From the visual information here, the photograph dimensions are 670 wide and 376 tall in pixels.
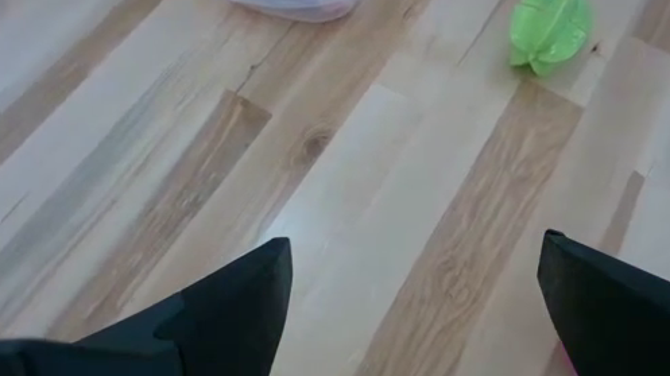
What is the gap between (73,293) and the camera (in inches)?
10.73

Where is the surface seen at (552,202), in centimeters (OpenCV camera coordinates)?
(13.7, 0.9, 26.4)

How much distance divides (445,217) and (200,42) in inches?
8.52

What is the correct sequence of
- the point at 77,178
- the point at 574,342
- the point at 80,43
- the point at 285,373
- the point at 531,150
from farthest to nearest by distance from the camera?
the point at 80,43 → the point at 77,178 → the point at 531,150 → the point at 285,373 → the point at 574,342

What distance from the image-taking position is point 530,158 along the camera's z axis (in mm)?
274

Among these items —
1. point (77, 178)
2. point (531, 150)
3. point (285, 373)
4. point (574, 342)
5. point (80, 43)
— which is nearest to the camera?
point (574, 342)

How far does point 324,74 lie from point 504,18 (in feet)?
0.463

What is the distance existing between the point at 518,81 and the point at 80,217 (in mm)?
302

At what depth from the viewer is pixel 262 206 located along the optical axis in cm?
28.0

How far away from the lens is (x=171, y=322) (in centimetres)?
6.7

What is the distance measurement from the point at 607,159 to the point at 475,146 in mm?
86

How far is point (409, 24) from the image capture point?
315 mm

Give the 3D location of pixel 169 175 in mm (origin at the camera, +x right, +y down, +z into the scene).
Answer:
(-107, -8, 292)

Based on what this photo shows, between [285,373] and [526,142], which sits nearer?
[285,373]

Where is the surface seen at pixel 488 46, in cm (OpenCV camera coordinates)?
(11.1, -10.2, 30.4)

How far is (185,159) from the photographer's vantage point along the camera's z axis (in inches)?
11.62

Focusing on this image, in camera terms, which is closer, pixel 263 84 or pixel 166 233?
pixel 166 233

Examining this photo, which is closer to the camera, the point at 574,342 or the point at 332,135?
the point at 574,342

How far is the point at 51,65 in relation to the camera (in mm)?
329

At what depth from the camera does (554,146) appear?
0.904 feet

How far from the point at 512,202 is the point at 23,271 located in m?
0.302

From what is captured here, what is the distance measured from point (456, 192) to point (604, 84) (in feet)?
0.442

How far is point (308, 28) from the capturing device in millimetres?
321
